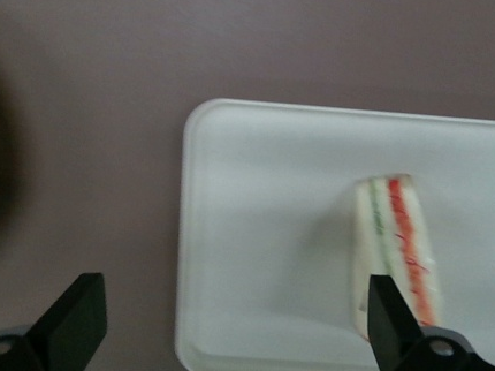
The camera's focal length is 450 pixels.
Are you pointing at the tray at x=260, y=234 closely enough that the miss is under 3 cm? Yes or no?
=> No.
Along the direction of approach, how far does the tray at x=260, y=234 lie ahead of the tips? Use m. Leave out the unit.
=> 0.233
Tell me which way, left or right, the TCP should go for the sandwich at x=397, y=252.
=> right
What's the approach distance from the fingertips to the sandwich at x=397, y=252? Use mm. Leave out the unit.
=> 181
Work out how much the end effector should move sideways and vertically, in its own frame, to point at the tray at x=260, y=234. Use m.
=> 0.002 to the right / 0.075 down
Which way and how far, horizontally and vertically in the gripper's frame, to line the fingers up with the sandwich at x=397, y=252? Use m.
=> 0.112 to the right / 0.070 down
